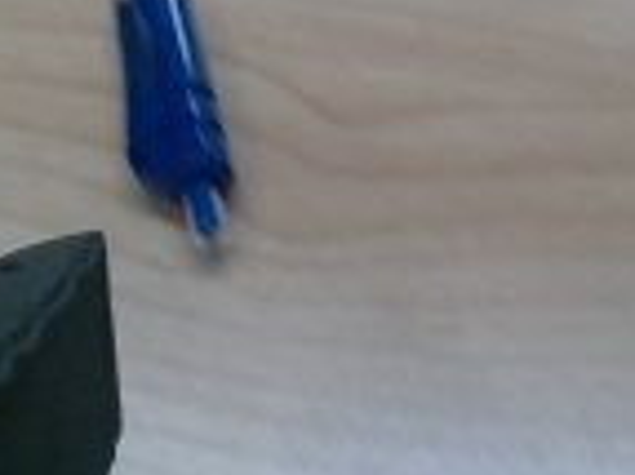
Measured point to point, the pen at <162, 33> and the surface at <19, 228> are 4 cm apart.
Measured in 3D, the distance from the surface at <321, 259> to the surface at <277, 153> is 2 cm.
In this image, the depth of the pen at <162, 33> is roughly 17 cm.
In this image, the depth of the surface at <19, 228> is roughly 16 cm.
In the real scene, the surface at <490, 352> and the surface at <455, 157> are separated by 4 cm, point to point.
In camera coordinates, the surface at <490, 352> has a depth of 14 cm.
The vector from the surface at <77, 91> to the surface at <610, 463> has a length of 11 cm.
